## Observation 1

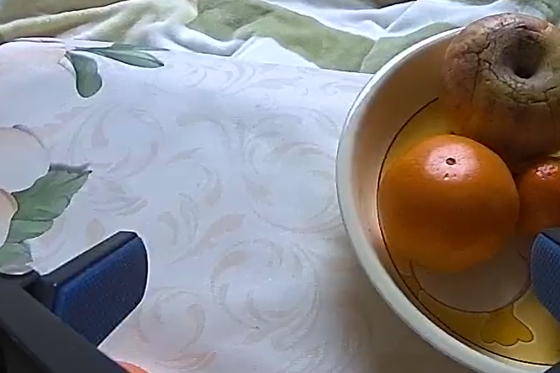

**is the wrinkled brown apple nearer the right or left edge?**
Right.

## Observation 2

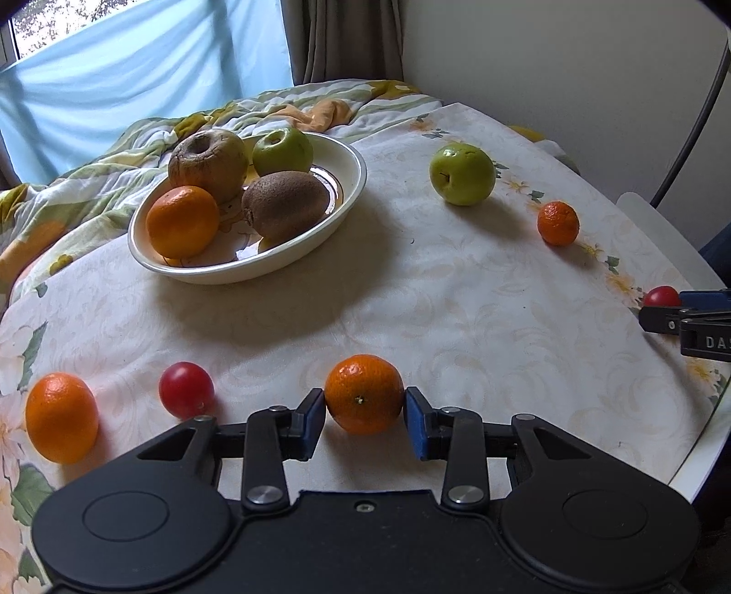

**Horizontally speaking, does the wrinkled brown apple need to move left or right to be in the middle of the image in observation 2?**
Right.

